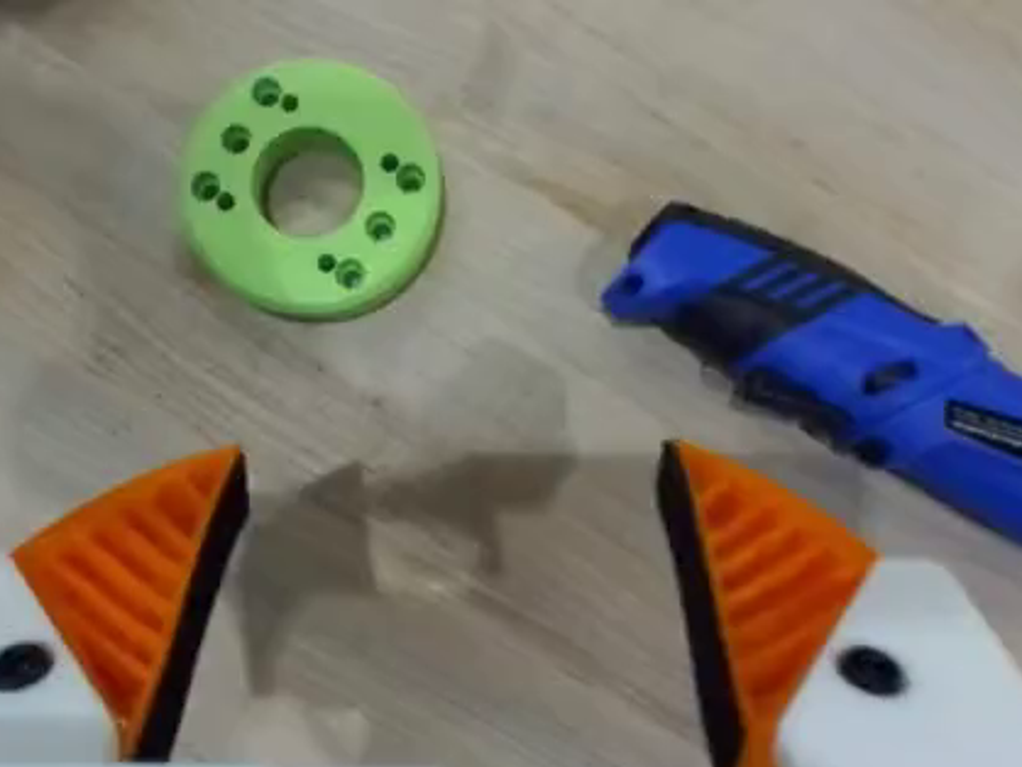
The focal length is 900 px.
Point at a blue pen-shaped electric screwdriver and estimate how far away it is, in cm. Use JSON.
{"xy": [891, 382], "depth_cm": 25.6}
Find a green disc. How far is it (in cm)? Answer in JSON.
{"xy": [309, 106], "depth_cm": 30.2}
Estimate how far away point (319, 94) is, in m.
0.302
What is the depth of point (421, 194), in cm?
30.0
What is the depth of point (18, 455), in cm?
31.6
